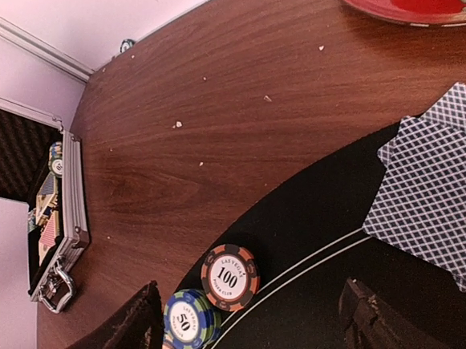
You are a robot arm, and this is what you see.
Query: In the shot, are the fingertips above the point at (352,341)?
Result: Yep.
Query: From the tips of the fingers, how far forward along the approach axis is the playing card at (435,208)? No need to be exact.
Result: Approximately 0.02 meters.
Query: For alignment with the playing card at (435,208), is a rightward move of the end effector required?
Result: Yep
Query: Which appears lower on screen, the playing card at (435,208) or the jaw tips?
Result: The jaw tips.
